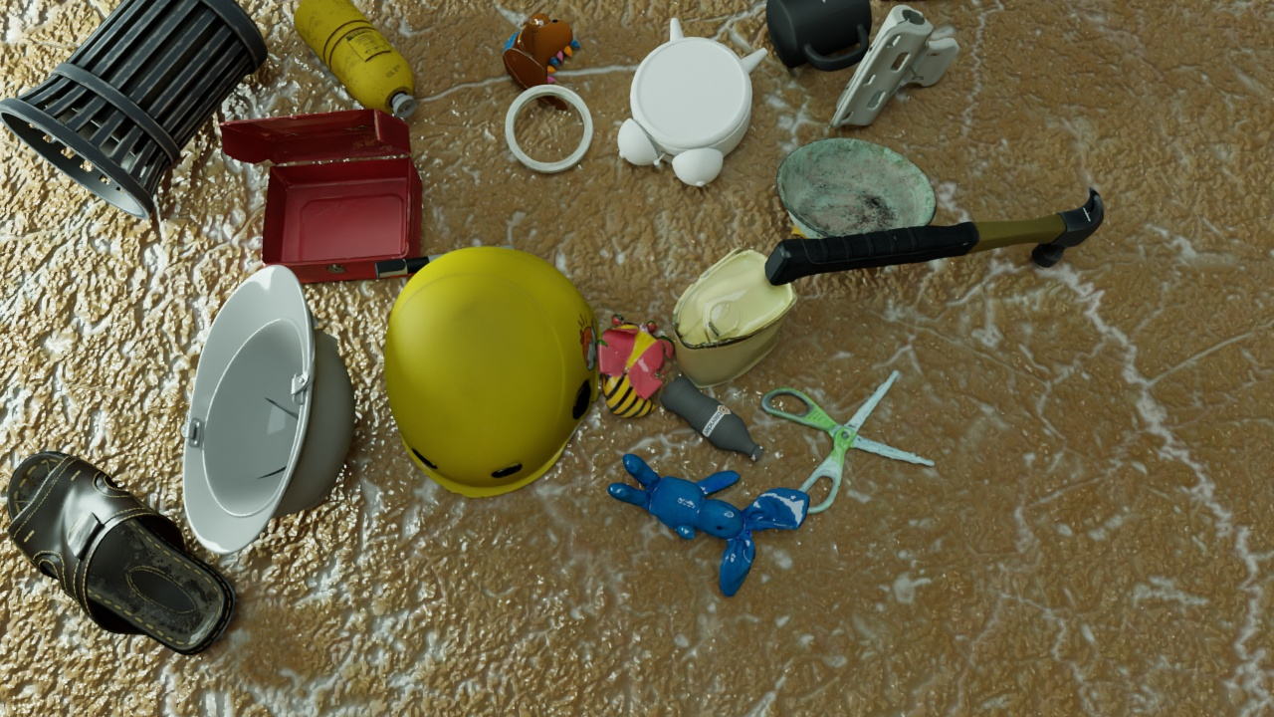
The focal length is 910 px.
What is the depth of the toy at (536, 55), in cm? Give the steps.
Endpoints: (557, 20), (540, 103)
Physical span ≈ 9.3 cm
Span in pixels = sqrt((557 - 540)^2 + (103 - 20)^2) = 85 px
Distance from the camera = focal length * physical span / span in pixels = 910 * 9.3 / 85 = 99.6 cm
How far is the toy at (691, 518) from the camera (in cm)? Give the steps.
Endpoints: (623, 455), (750, 566)
Physical span ≈ 15.3 cm
Span in pixels = sqrt((750 - 623)^2 + (566 - 455)^2) = 169 px
Distance from the camera = focal length * physical span / span in pixels = 910 * 15.3 / 169 = 82.4 cm
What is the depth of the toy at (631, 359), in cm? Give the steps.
Endpoints: (618, 314), (619, 416)
Physical span ≈ 9.8 cm
Span in pixels = sqrt((619 - 618)^2 + (416 - 314)^2) = 102 px
Distance from the camera = focal length * physical span / span in pixels = 910 * 9.8 / 102 = 87.4 cm
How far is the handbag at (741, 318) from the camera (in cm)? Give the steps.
Endpoints: (688, 378), (790, 284)
Physical span ≈ 13.0 cm
Span in pixels = sqrt((790 - 688)^2 + (378 - 284)^2) = 139 px
Distance from the camera = focal length * physical span / span in pixels = 910 * 13.0 / 139 = 85.1 cm
